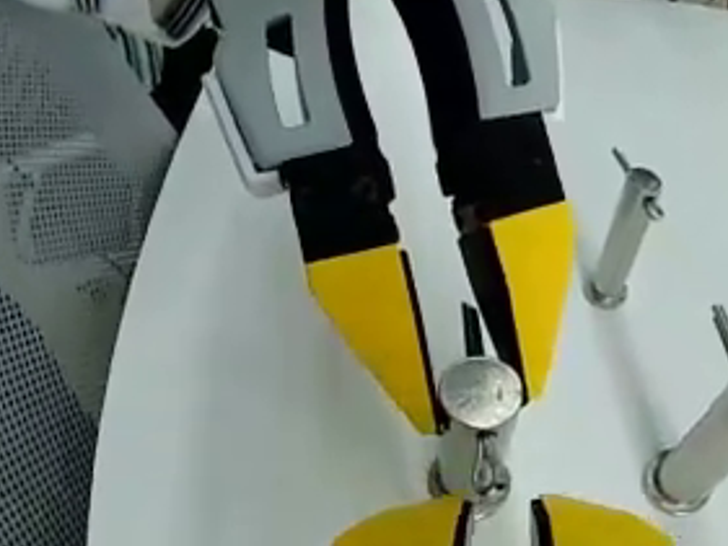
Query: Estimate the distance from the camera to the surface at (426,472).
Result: 174 mm.
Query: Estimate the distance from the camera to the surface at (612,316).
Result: 208 mm.
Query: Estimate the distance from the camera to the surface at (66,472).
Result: 202 mm.
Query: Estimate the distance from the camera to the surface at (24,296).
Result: 212 mm.
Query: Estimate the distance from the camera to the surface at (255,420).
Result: 192 mm.
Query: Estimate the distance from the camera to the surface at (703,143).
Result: 288 mm.
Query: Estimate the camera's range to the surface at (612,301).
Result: 209 mm.
